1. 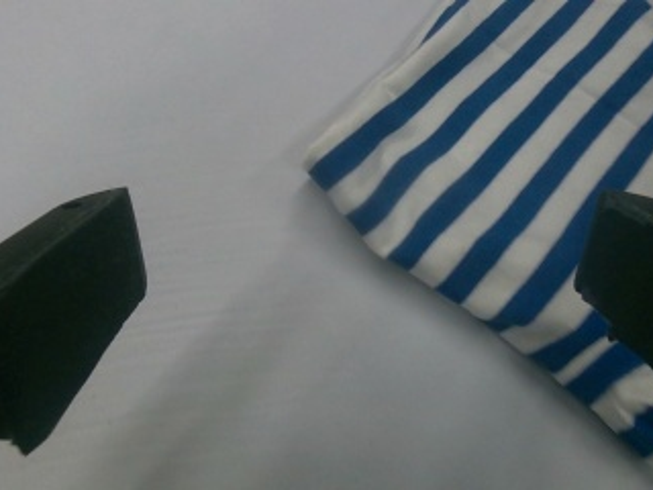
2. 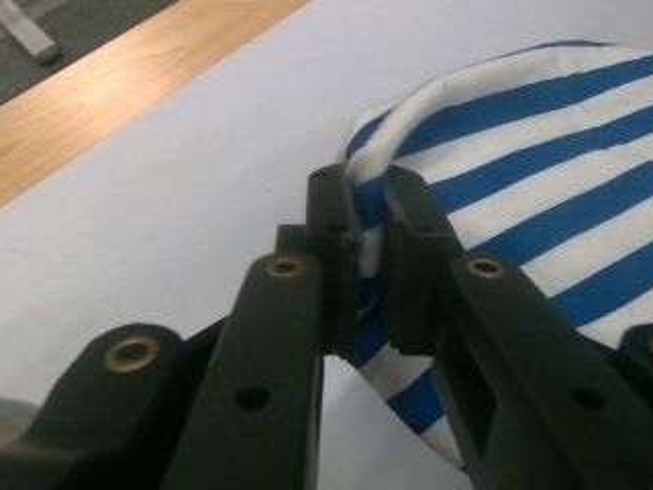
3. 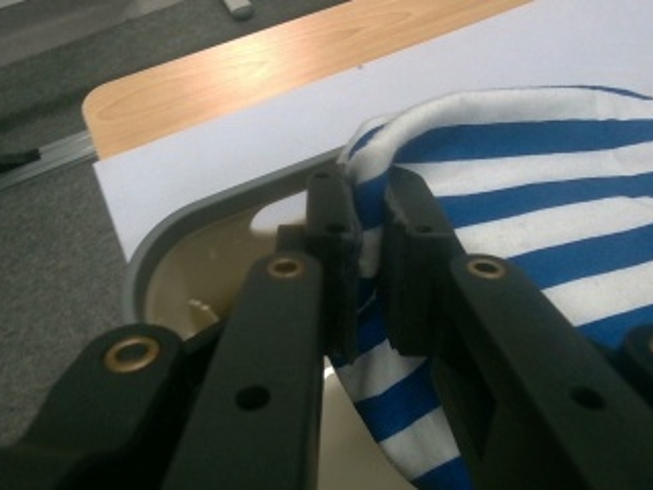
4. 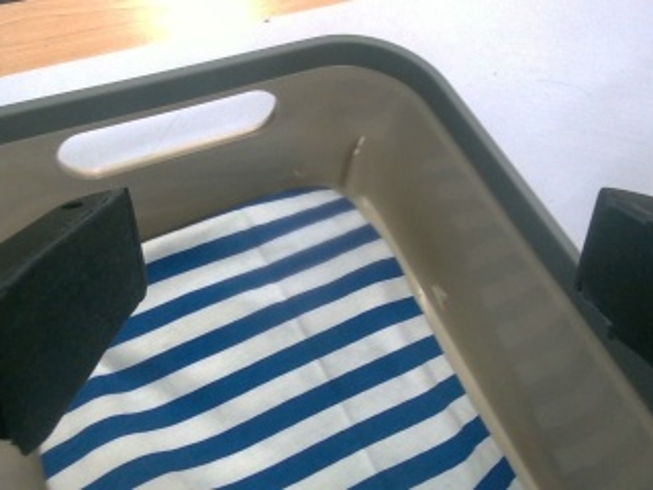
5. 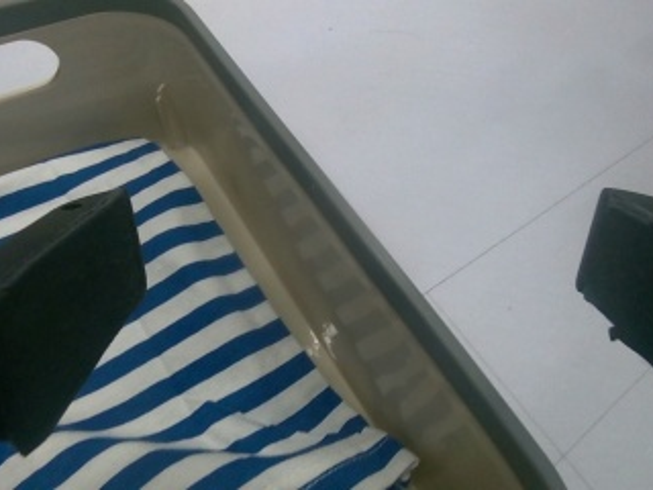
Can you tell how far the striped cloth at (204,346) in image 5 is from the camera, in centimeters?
17.5
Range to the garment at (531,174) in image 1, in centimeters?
15.4
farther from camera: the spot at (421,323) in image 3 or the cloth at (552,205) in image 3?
cloth at (552,205) in image 3
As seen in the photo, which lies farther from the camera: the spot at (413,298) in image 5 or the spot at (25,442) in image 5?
spot at (413,298) in image 5
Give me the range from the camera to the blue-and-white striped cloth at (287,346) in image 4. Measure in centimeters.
17.7
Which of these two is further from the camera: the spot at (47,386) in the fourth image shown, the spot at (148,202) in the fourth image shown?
spot at (148,202) in the fourth image shown
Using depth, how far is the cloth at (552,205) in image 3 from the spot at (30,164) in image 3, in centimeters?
138.8
